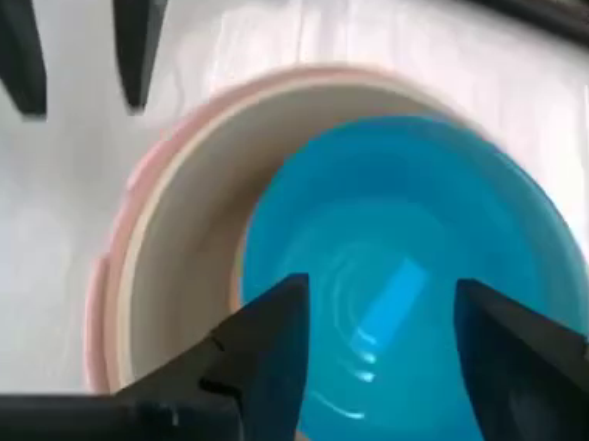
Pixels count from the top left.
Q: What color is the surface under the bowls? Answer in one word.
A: White
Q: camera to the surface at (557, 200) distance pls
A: Around 0.329 m.
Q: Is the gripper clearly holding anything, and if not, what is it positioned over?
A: Not clearly; it's over a blue bowl
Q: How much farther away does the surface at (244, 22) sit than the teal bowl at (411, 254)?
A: Around 0.078 m.
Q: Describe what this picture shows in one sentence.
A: A robot gripper's dark fingers are seen above a blue bowl that sits partly over a larger cream and pink bowl on a pale surface.
